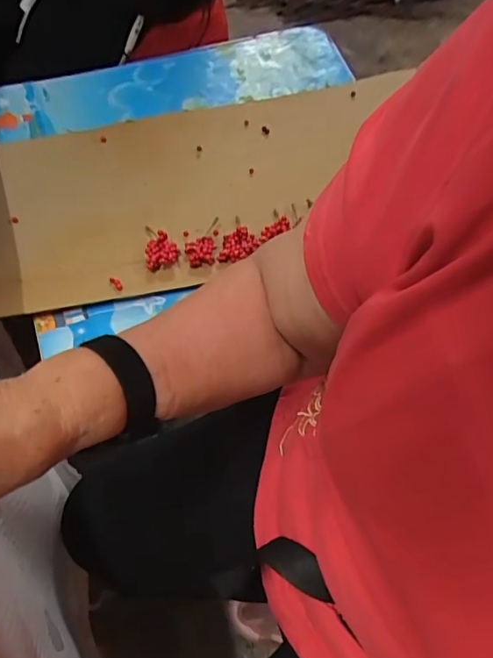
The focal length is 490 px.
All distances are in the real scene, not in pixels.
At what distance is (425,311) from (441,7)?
2.430 metres

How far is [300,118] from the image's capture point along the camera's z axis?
0.903 metres

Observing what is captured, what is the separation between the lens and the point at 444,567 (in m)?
0.211

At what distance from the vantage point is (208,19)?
1125 mm

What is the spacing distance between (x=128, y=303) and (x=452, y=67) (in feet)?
1.698

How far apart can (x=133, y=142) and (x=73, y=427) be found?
0.671 meters

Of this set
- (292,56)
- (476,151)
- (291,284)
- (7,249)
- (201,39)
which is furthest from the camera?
(201,39)

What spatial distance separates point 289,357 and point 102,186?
0.541 m

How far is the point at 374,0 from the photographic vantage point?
6.994 feet

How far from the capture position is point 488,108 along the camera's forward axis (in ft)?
0.626

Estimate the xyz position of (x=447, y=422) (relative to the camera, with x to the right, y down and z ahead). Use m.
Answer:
(0.080, 0.040, 0.204)

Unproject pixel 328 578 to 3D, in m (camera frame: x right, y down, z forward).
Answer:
(0.052, 0.160, 0.298)

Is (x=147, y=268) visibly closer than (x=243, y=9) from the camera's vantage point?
Yes

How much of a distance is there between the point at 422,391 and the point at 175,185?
2.167ft

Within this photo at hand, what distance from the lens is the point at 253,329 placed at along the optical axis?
0.330 metres

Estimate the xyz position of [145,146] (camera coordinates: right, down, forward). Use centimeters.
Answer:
(-16.4, -27.6, 83.2)

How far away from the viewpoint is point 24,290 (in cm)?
65.6

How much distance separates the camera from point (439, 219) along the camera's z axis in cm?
20.0

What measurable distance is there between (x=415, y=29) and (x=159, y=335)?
7.352 ft

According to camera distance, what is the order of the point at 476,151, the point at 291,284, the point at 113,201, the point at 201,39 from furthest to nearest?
the point at 201,39 → the point at 113,201 → the point at 291,284 → the point at 476,151

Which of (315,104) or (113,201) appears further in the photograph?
(315,104)

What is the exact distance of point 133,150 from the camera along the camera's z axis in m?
0.823

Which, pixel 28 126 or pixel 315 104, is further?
pixel 315 104
